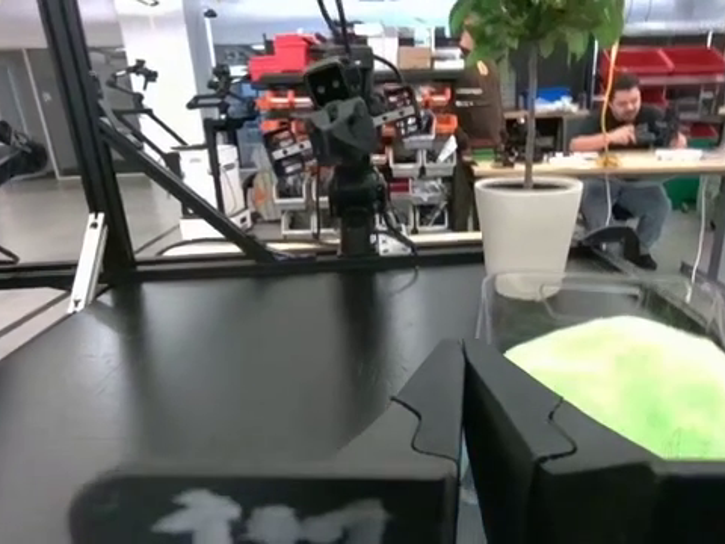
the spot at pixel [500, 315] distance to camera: 56.3 cm
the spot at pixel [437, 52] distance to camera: 209.1 cm
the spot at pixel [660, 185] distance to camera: 254.9 cm
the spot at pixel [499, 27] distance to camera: 53.6 cm
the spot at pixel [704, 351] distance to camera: 24.4 cm
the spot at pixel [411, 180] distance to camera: 223.6 cm
